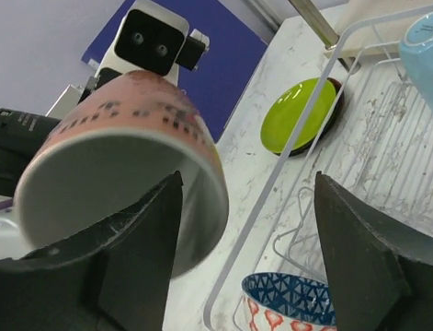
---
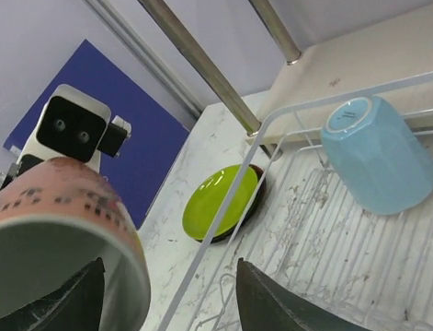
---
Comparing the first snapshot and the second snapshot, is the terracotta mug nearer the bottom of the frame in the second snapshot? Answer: yes
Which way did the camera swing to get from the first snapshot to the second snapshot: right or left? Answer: right
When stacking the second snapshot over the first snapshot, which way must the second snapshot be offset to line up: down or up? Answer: up
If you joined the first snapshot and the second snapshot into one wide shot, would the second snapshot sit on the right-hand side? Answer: yes
